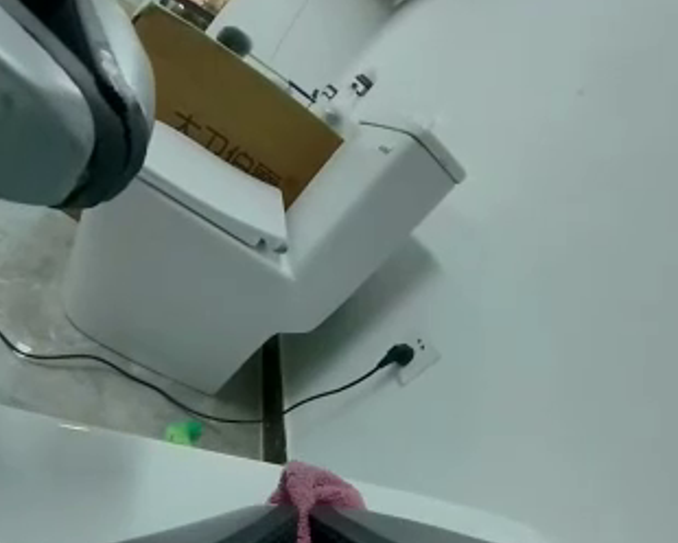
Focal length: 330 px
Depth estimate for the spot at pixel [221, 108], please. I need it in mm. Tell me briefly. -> Depth: 827 mm.
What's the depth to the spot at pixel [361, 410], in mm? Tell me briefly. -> Close to 568 mm.
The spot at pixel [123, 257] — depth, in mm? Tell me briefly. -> Depth: 522 mm.
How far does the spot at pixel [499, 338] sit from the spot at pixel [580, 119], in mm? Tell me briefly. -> Looks like 473 mm.
